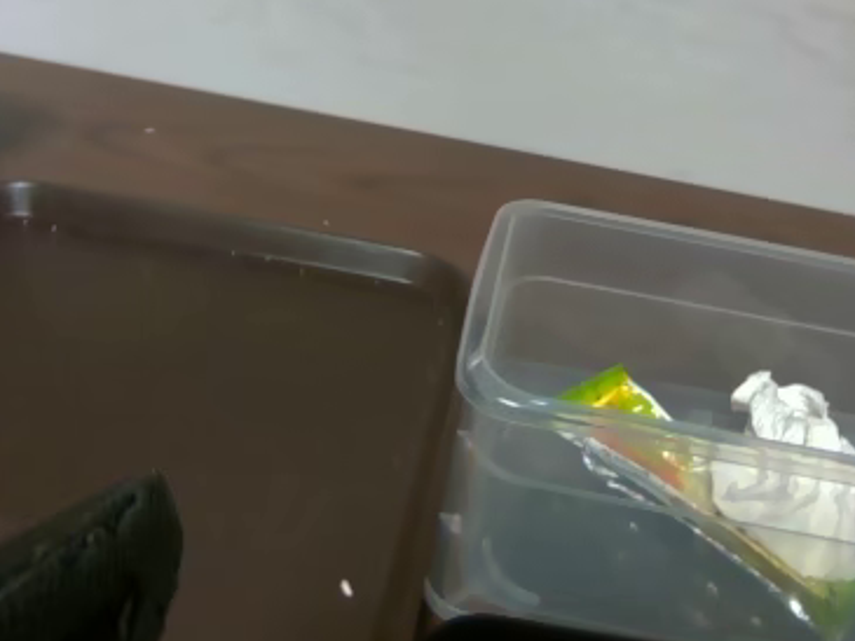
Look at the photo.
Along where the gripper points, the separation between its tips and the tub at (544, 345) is 23.0 centimeters.
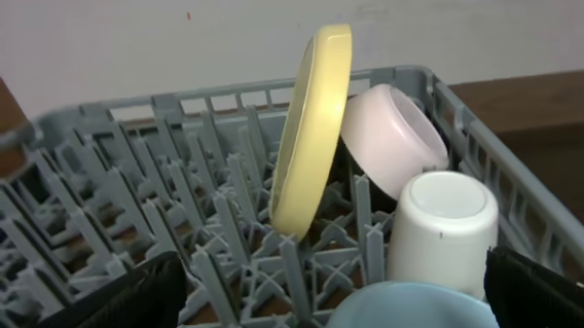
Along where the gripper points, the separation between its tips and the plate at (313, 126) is 11.3 centimeters.
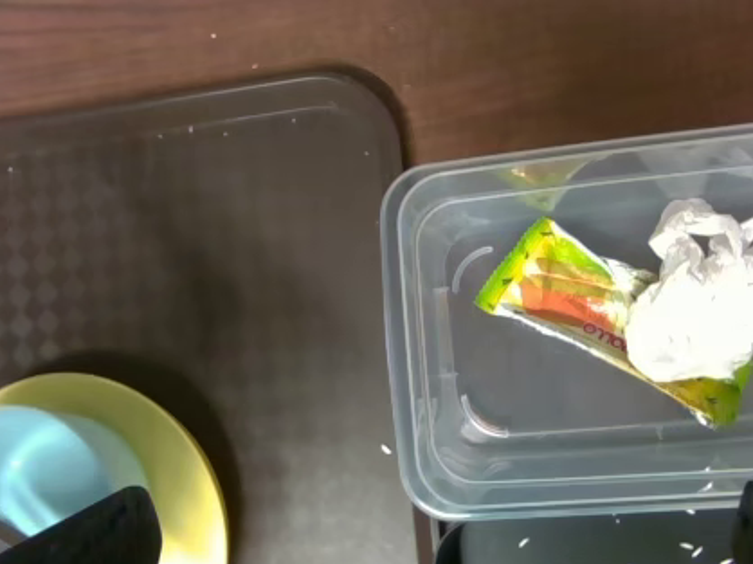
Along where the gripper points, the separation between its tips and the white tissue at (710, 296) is 16.8 centimeters.
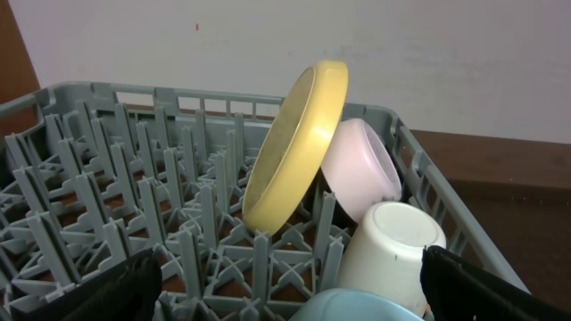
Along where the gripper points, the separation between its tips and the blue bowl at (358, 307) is 2.7 centimeters.
